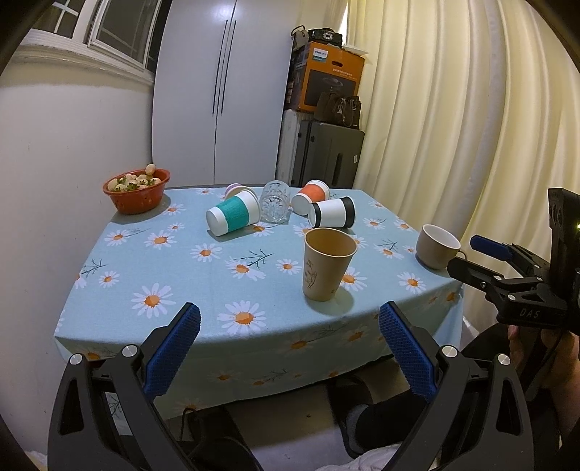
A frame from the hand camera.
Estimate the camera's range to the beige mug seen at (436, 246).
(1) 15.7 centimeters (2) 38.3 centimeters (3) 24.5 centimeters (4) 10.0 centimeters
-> 2
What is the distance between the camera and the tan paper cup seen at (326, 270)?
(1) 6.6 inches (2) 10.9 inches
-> 2
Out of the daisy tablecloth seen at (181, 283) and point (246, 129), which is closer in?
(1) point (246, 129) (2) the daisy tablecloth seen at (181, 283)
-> 2
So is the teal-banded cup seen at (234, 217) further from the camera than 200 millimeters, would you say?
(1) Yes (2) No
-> 1
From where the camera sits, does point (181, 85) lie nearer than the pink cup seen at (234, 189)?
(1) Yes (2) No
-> 2
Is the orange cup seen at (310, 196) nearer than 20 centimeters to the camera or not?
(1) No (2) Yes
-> 1
